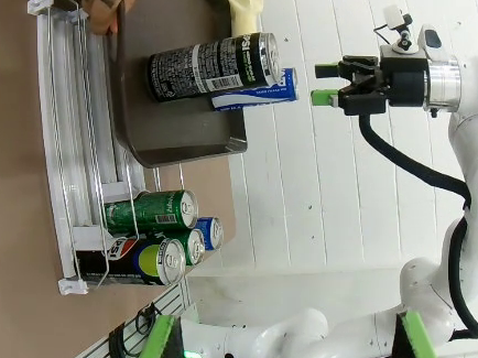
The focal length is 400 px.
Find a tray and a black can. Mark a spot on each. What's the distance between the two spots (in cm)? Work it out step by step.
Tray: pixel (192, 9), depth ~ 56.9 cm
Black can: pixel (243, 62), depth ~ 40.0 cm
Difference in the image plane ~ 16.6 cm
Depth difference = 56.9 - 40.0 = 16.9 cm
Total distance = sqrt(difference in the image plane**2 + depth difference**2) = sqrt(16.6**2 + 16.9**2) = 23.7 cm
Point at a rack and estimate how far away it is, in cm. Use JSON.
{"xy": [91, 172], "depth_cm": 53.0}
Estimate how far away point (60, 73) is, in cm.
47.6
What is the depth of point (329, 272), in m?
1.282
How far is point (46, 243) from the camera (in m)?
0.449
